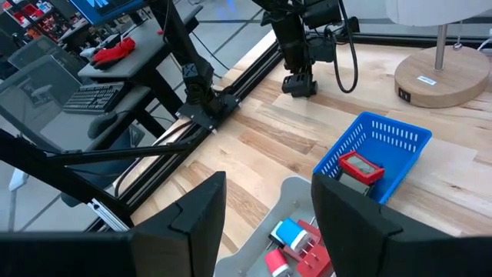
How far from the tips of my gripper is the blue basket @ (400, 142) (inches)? About 15.8 in.
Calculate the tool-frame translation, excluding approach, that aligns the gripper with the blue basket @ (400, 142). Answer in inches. 9.9 in right / 3.8 in down.
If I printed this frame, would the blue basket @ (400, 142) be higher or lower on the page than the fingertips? Higher.
